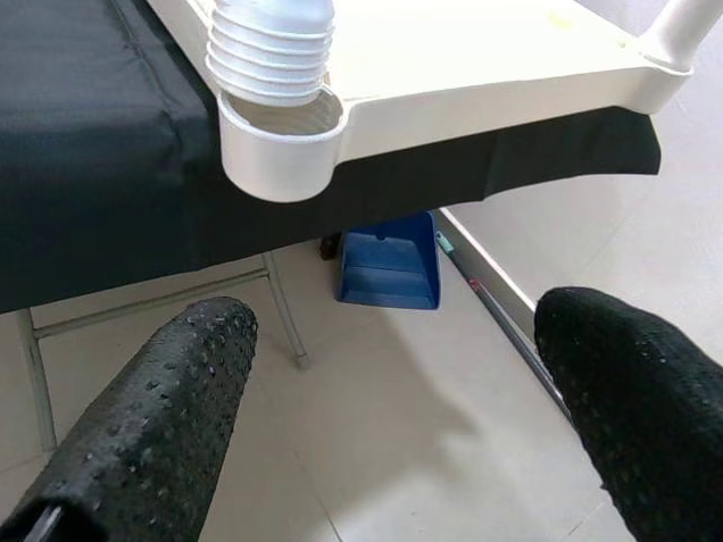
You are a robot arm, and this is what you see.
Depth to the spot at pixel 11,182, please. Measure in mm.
189 millimeters
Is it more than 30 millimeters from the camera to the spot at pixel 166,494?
Yes
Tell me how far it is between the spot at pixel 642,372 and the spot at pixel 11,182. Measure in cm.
22.6 centimeters
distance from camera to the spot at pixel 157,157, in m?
0.213 meters
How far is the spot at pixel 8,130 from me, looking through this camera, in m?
0.185 meters
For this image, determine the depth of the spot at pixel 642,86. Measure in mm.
384 millimeters
